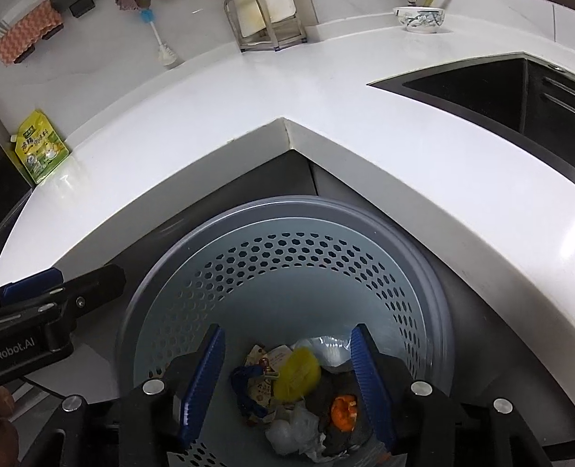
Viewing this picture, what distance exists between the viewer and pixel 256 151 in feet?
0.834

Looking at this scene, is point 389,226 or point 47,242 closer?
point 389,226

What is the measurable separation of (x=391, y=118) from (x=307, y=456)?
1.236 ft

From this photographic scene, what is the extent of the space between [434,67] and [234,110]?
0.243m

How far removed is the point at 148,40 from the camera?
554 mm

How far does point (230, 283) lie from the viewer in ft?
1.040

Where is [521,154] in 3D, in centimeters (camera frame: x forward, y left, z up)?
(13.7, -15.1, 5.7)

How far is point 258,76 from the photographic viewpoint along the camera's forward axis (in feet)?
1.289

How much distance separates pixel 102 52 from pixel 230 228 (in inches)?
26.17

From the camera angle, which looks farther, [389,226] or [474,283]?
[389,226]

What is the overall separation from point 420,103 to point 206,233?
0.228 meters

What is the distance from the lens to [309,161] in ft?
0.996

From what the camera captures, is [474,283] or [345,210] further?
[345,210]

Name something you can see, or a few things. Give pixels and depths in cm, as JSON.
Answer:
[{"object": "lid", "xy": [297, 375], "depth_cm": 33.5}, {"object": "peel", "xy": [343, 412], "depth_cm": 29.5}]

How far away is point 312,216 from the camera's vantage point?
25.7 cm

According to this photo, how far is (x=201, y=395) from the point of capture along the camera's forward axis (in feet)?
0.252

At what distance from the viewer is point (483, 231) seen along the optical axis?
0.358 ft

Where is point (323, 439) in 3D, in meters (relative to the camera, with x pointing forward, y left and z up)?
(0.290, -0.045, -0.253)
